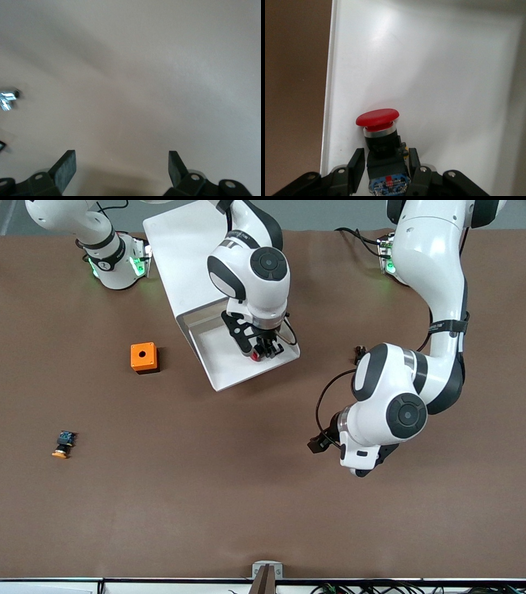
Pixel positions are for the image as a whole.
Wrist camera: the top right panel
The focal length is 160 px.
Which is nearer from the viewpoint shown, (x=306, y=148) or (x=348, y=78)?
(x=348, y=78)

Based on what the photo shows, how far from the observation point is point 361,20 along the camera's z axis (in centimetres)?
15.1

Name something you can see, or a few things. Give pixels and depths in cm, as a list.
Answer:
- button [378, 118]: 13.9 cm
- drawer floor [448, 73]: 16.2 cm

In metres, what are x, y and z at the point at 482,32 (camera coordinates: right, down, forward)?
(0.088, -0.068, 0.160)

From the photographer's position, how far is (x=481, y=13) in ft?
0.52

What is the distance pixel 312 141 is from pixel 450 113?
277 mm

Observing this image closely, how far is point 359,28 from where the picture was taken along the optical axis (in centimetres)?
15.2

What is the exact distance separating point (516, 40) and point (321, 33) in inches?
11.89

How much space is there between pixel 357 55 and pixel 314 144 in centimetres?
24.2

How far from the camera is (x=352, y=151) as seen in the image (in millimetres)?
164

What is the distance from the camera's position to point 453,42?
0.16m

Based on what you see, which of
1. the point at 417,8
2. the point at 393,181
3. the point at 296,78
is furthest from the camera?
the point at 296,78

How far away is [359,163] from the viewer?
0.453 feet

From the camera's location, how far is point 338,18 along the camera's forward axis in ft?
0.49

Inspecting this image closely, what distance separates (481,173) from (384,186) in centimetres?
11.3

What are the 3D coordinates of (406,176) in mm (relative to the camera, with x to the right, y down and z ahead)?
(9, 67, 134)

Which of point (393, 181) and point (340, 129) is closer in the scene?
point (393, 181)

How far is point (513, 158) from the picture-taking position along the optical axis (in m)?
0.17
